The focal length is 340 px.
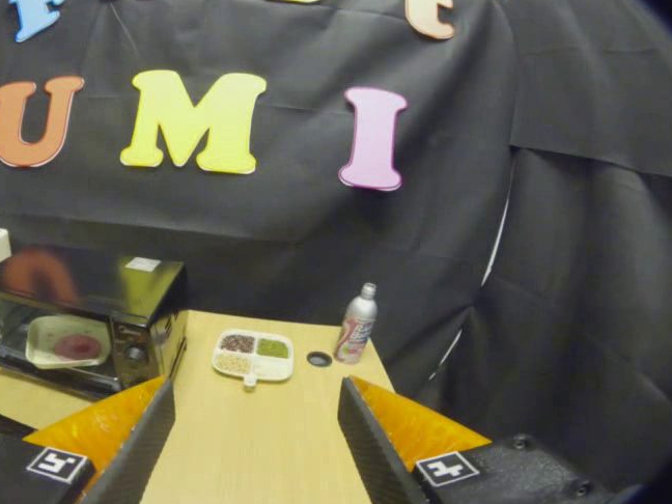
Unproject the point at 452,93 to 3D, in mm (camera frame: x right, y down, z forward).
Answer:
(355, -488, 786)

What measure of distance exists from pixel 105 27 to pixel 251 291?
0.957 m

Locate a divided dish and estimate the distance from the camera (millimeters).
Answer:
(254,356), 631 millimeters

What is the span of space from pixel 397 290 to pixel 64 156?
3.250 ft

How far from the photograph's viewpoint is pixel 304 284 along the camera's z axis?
85.0cm

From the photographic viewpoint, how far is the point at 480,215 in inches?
34.66

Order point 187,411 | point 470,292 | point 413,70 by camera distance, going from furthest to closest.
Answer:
point 470,292 → point 413,70 → point 187,411

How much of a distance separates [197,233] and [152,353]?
453mm

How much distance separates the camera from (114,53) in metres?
0.566

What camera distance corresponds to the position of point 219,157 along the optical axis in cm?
71.9

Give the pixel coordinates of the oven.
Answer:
[78, 322]

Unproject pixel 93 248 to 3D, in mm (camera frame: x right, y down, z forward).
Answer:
(-623, -13, 692)

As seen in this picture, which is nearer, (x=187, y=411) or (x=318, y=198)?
(x=187, y=411)

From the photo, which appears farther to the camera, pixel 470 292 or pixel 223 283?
pixel 470 292

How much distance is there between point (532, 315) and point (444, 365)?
39.1cm

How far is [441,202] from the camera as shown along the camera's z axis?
85.8cm

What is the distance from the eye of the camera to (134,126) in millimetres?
641

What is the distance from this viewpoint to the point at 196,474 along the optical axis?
1.071ft

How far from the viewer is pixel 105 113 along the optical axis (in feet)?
1.990

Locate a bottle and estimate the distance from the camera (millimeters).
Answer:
[357, 324], 681 millimeters
